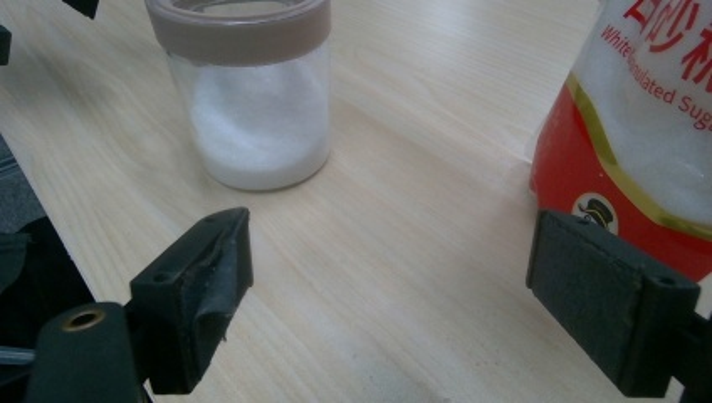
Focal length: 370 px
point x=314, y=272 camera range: 17.2 centimeters.
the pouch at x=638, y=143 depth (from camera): 13.7 centimeters.
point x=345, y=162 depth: 22.5 centimeters.
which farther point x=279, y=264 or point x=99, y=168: Point x=99, y=168.
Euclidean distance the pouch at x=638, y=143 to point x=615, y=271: 9.9 centimeters.
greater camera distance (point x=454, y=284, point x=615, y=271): Point x=454, y=284.
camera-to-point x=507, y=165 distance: 22.7 centimeters.
